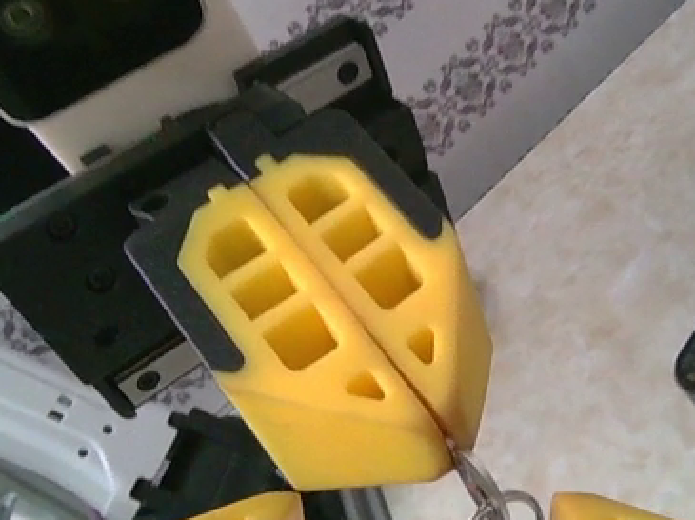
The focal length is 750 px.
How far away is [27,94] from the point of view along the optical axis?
0.462ft

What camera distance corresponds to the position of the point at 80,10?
13.5cm

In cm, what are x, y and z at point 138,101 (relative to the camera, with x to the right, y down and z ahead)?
(-4.6, -3.5, 17.1)

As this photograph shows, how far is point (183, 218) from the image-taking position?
5.75 inches

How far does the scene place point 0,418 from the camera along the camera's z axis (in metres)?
0.444

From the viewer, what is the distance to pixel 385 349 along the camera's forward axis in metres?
0.126

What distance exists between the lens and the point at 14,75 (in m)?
0.136

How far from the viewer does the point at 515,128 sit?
782 millimetres

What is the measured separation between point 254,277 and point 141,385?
0.069 m

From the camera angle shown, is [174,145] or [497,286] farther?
[497,286]

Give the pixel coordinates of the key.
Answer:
(471,473)

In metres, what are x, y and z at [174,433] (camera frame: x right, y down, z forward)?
(-0.105, 0.106, 0.474)

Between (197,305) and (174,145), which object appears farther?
(174,145)

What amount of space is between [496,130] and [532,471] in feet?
1.395

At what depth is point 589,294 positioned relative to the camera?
0.520 meters

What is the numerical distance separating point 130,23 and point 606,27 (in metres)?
0.723

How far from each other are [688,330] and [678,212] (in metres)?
0.110

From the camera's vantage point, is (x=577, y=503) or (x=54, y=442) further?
(x=54, y=442)
